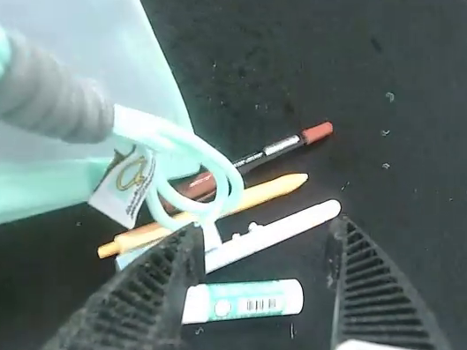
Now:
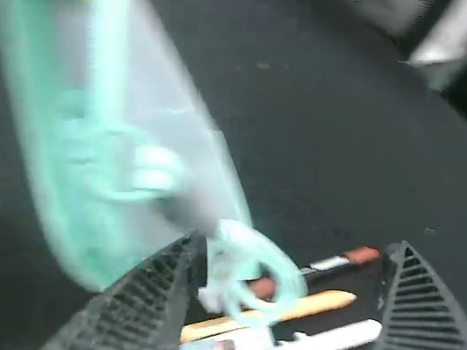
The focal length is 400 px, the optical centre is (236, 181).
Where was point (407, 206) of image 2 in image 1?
[365, 72]
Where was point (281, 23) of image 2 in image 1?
out of view
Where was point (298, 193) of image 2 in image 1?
[242, 67]
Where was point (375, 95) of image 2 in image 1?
out of view
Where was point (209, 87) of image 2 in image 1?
out of view
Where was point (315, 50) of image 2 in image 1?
out of view
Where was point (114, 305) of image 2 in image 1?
on the gripper
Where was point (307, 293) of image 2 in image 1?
[258, 180]
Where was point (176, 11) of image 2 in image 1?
out of view
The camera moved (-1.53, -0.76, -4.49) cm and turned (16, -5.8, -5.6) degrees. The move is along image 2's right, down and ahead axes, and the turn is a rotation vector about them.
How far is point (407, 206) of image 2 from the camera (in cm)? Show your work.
Match in image 1: (365, 72)
Lens distortion: small
Corrected for the turn = (365, 72) rotated by (-16, 5.8, 5.6) degrees = (411, 199)
Shift in y = 199 - 206 = -7 px, too small to triangulate
Depth by eye ~ 37.3 cm
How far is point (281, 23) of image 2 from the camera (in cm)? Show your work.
Match in image 1: out of view, so can't triangulate
Depth by eye ~ 44.9 cm
